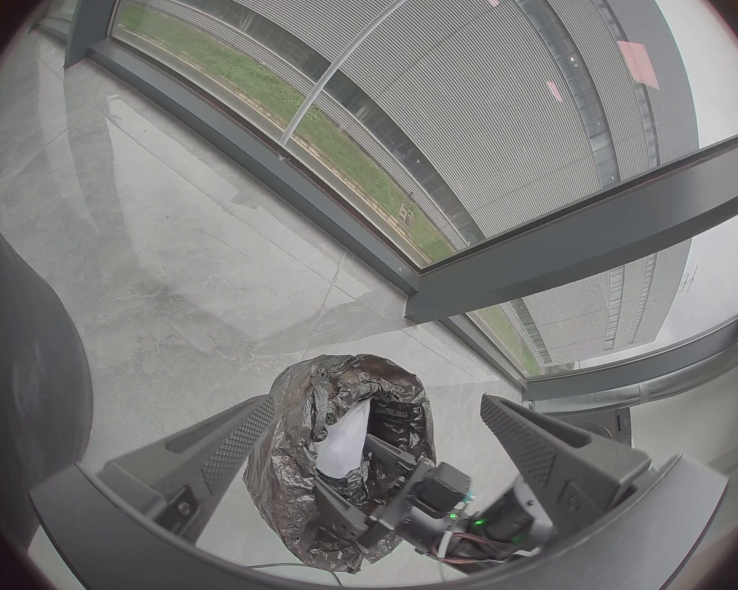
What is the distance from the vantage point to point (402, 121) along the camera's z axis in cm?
36.7

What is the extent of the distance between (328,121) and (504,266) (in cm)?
52.6

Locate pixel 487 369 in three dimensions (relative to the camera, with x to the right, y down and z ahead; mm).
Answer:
(609, 387, 1016)

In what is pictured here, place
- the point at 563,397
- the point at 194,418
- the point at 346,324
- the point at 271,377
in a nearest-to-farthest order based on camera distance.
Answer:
the point at 194,418 → the point at 271,377 → the point at 346,324 → the point at 563,397

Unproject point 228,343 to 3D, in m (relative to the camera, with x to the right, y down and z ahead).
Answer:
(-0.251, 0.086, 0.346)

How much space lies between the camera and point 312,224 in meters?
0.53

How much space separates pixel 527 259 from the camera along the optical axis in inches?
17.46

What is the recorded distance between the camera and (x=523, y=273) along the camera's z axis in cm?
43.9

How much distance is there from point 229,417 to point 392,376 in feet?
0.75

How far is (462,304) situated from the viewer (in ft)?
1.82

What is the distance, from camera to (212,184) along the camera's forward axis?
370 mm

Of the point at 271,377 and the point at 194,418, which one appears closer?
the point at 194,418

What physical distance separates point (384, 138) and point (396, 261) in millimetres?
339

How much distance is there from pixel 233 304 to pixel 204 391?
16.2 centimetres

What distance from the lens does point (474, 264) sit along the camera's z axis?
563 mm

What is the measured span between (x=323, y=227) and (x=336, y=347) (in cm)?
29.3

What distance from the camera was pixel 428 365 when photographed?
705 millimetres

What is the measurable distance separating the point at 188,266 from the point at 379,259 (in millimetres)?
448

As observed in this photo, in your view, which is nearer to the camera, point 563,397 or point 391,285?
point 391,285

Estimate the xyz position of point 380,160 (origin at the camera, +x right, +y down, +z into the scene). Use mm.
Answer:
(25, -310, 453)

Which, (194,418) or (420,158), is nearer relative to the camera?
(194,418)

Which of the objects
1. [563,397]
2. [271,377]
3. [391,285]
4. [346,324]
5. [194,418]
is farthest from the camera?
[563,397]

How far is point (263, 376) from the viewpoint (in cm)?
37.2
